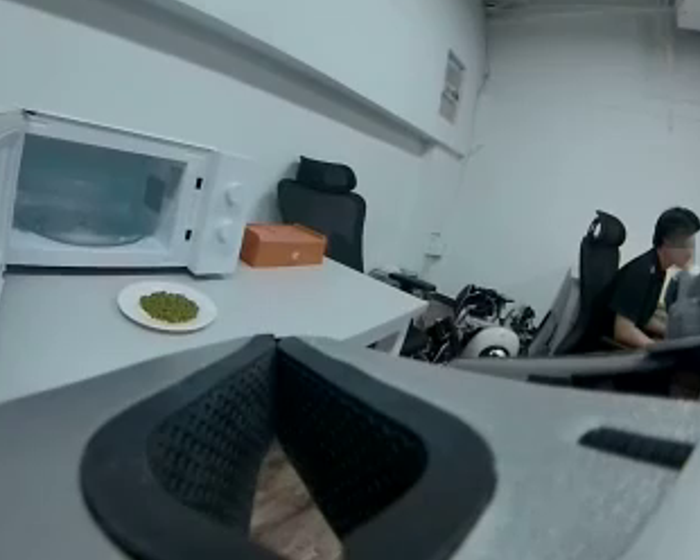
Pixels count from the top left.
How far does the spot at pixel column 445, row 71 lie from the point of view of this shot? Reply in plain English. Close to 2.40 metres.
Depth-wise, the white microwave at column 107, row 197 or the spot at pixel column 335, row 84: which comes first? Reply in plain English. It's the white microwave at column 107, row 197.
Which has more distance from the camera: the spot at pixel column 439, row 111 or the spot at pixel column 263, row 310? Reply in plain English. The spot at pixel column 439, row 111 is further away.
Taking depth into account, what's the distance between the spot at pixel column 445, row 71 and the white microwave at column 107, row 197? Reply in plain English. Close to 2.67 metres.
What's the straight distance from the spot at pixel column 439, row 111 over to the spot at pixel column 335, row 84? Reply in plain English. Looks like 1.30 metres.
